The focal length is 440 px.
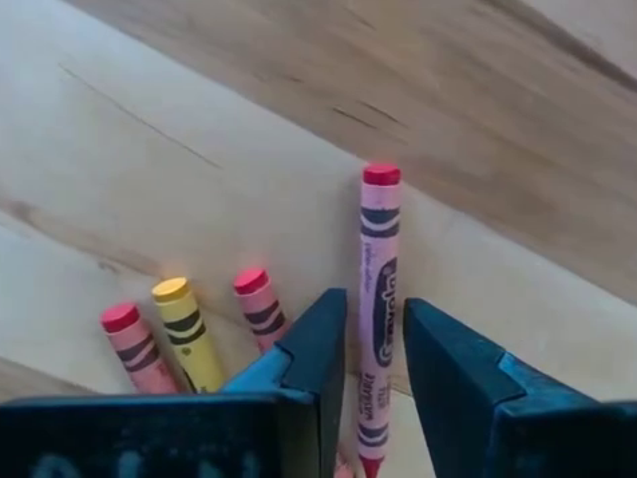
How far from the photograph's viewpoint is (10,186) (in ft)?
0.273

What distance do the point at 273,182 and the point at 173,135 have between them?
2.0cm

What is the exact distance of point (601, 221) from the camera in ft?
0.297

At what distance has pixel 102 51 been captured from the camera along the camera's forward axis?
0.248 feet

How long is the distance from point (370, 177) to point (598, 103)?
48mm

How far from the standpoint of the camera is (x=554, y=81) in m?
0.080

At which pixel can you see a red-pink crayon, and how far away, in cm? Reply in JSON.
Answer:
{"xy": [376, 252], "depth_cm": 8.7}

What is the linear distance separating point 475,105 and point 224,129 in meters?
0.048

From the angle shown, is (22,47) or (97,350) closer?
(22,47)

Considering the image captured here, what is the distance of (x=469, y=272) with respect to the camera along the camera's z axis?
0.307 ft

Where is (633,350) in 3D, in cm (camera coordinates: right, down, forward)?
(7.8, 2.8, 10.3)

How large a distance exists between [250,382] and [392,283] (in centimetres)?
3.9

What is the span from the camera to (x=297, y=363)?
0.229 feet

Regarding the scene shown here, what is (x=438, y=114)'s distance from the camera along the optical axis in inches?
3.21

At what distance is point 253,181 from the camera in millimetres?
85

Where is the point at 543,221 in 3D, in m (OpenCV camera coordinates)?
(0.048, -0.004, 0.090)
